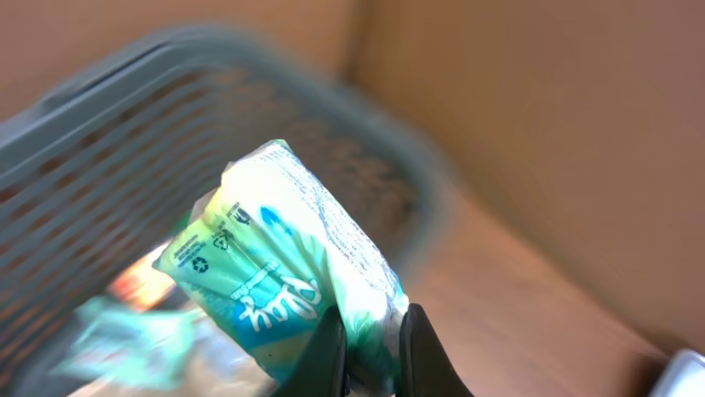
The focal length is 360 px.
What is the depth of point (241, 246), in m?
0.085
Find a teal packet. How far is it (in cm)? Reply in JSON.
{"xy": [272, 258], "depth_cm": 8.7}
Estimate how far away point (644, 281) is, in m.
0.535
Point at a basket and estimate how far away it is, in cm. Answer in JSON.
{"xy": [118, 149], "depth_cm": 31.4}
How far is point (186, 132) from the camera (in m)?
0.371
